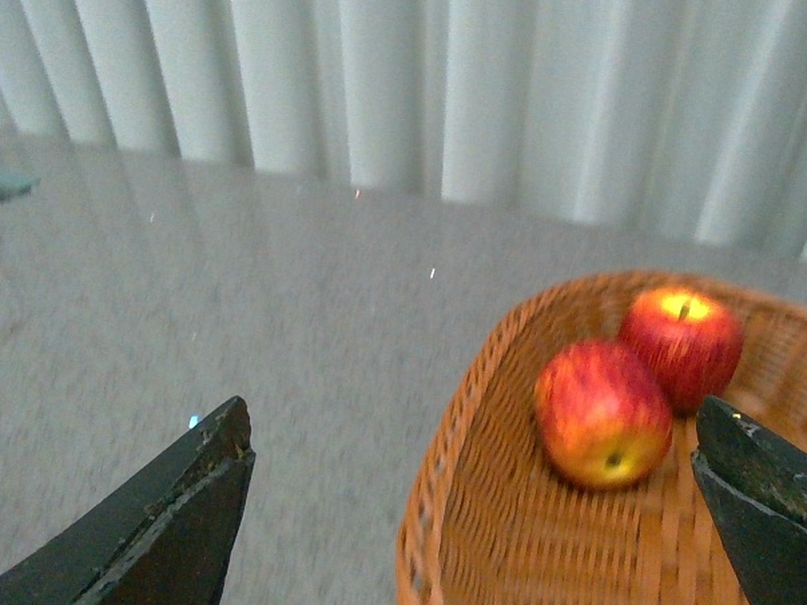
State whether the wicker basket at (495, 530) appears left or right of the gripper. Confirmed: right.
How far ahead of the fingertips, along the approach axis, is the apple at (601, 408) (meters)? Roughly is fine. About 0.12 m, forward only.
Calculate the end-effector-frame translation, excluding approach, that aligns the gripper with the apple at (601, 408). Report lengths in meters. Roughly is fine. 0.08 m right and 0.11 m down should do it.
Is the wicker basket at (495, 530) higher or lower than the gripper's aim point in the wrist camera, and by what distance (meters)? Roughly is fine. Roughly 0.17 m down.
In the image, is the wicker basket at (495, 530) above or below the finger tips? The wicker basket at (495, 530) appears below the finger tips in the image.
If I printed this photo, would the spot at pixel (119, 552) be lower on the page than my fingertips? Yes.
